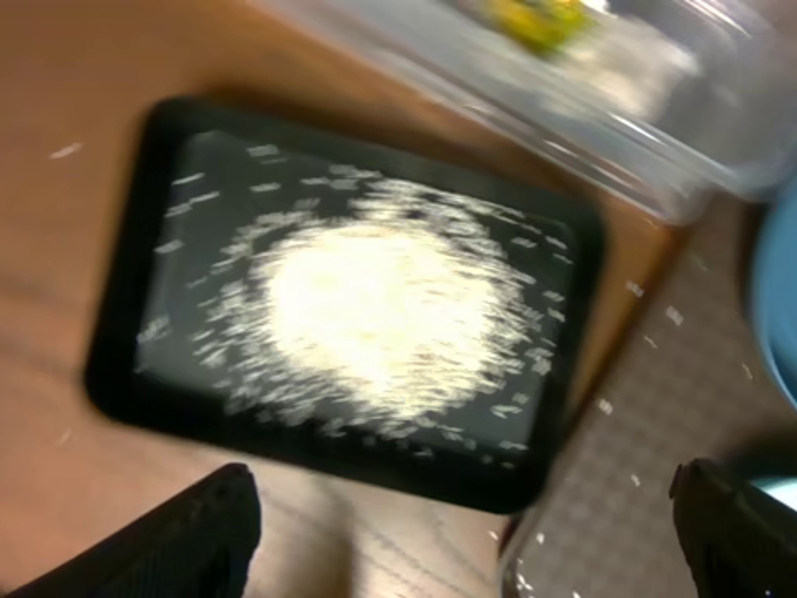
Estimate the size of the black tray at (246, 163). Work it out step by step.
True span ≈ 28.2 cm
Edge pixels: (116, 249), (573, 362)
Span in the image = √((573 − 116)² + (362 − 249)²) = 471 px
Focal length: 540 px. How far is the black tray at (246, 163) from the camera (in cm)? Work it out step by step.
Depth = focal length × true span / span in the image = 540 × 28.2 / 471 = 32.3 cm
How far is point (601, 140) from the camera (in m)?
0.32
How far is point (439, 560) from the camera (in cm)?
35.3
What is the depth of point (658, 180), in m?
0.33
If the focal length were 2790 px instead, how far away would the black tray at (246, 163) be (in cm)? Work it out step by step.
Depth = focal length × true span / span in the image = 2790 × 28.2 / 471 = 167.0 cm
